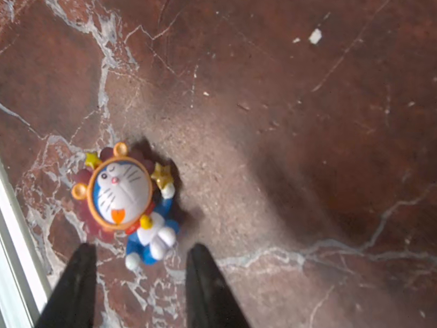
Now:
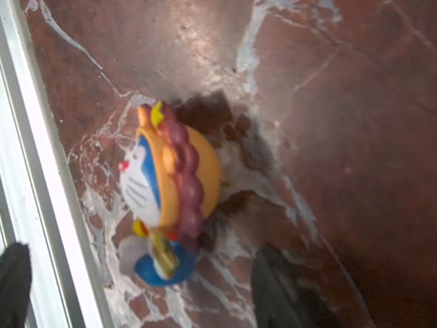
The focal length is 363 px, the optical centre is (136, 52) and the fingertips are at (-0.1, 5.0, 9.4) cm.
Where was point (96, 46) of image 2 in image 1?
[24, 111]
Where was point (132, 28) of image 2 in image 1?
[43, 95]
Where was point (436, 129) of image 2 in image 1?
[183, 113]
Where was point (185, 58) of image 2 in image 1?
[73, 107]
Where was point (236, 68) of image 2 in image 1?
[98, 105]
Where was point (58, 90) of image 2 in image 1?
[4, 146]
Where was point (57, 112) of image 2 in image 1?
[5, 162]
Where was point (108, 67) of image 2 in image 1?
[33, 123]
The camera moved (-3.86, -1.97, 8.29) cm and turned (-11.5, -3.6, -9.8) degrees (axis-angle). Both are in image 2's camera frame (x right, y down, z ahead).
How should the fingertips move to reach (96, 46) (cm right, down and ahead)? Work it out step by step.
Same point in image 1: (24, 111)
Lens distortion: small
Corrected for the turn = (24, 111) rotated by (11.5, 3.6, 9.8) degrees = (47, 20)
Parallax in x = 47 - 96 = -49 px
Pixels from centre = 47 - 136 = -89 px
Depth = (focal length * move right - pixels from centre * move ahead) / parallax = (363 * (-3.86) - (-89) * 8.29) / (-49) = (-1401.18 - (-737.81)) / (-49) = -663.37 / (-49) = 13.5 cm
Right of the camera = (x - centre x) * depth / focal length = (96 - 136) * 13.5 / 363 = -1.5 cm
Down from the camera = (y - centre y) * depth / focal length = (46 - 52) * 13.5 / 363 = -0.2 cm
Offset = (right, down, depth) - fingertips = (-1.5, -0.2, 13.5) - (-0.1, 5.0, 9.4) = (-1.4, -5.2, 4.1) cm
Between the fingers? no
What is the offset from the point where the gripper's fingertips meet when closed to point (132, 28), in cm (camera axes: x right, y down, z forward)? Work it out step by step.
Same point in image 1: (43, 95)
Lens distortion: small
Corrected for the turn = (43, 95) rotated by (11.5, 3.6, 9.8) degrees = (67, 8)
Parallax in x = 67 - 132 = -65 px
Pixels from centre = 67 - 136 = -69 px
Depth = (focal length * move right - pixels from centre * move ahead) / parallax = (363 * (-3.86) - (-69) * 8.29) / (-65) = (-1401.18 - (-572.01)) / (-65) = -829.17 / (-65) = 12.8 cm
Right of the camera = (x - centre x) * depth / focal length = (132 - 136) * 12.8 / 363 = -0.1 cm
Down from the camera = (y - centre y) * depth / focal length = (28 - 52) * 12.8 / 363 = -0.8 cm
Offset = (right, down, depth) - fingertips = (-0.1, -0.8, 12.8) - (-0.1, 5.0, 9.4) = (0.0, -5.8, 3.4) cm
Between the fingers? no
